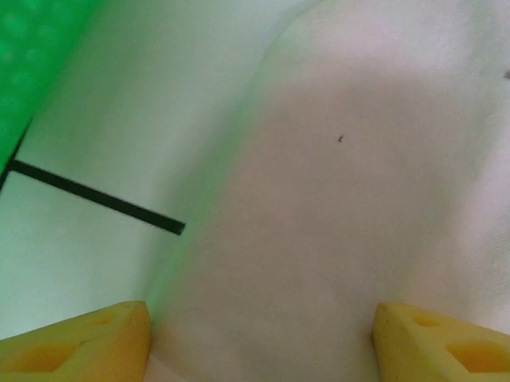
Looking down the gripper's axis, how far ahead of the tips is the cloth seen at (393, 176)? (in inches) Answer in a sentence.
The remaining forward travel before the fingers are even with the cloth seen at (393, 176) is 0.9 inches.

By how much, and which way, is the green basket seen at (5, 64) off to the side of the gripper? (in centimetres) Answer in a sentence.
The TCP must translate sideways to align with the green basket seen at (5, 64), by 6.9 centimetres left.

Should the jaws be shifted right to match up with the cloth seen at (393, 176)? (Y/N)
Y

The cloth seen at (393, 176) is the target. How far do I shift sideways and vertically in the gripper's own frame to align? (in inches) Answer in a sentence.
In the gripper's frame, pointing the fingers straight at the cloth seen at (393, 176) calls for a shift of 1.4 inches right and 1.2 inches up.

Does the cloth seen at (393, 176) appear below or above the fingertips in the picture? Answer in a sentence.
In the picture, the cloth seen at (393, 176) is above the fingertips.

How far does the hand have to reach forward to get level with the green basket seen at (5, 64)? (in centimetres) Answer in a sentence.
To be level with the green basket seen at (5, 64), the gripper must still advance 3.4 centimetres.

